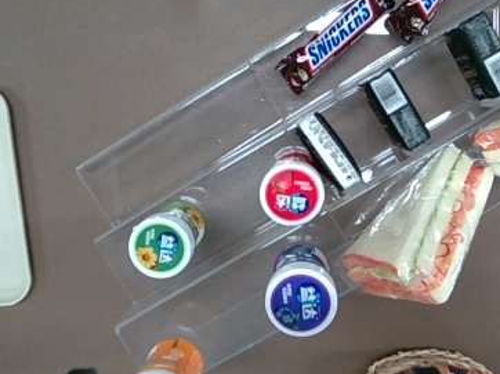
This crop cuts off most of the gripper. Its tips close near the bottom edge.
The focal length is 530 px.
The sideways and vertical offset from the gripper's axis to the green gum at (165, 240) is 10.3 cm left and 3.0 cm down.
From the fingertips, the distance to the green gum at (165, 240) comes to 32.1 cm.
